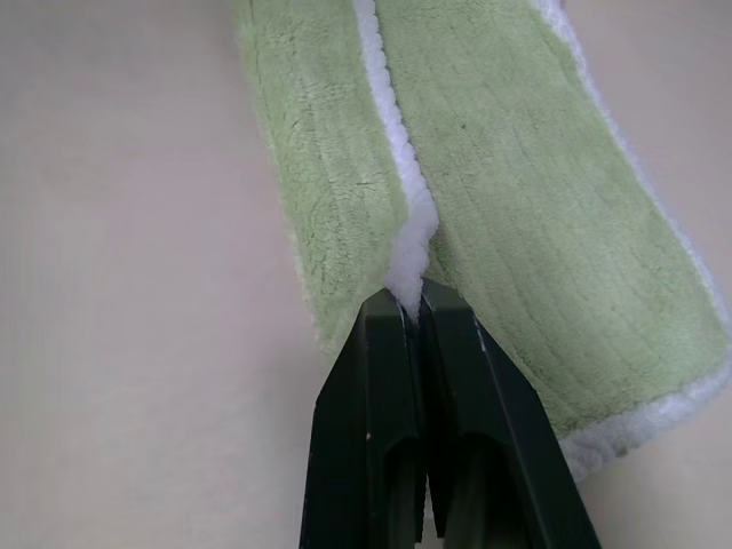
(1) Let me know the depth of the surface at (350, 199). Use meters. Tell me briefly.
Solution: It's 0.112 meters away.
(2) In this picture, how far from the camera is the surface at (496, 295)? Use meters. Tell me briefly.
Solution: The camera is 0.110 meters from the surface at (496, 295).
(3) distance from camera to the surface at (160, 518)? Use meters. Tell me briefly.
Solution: The surface at (160, 518) sits about 0.115 meters away.
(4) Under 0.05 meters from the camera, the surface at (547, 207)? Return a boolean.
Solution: false
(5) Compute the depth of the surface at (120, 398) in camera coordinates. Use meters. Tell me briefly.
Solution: Approximately 0.125 meters.
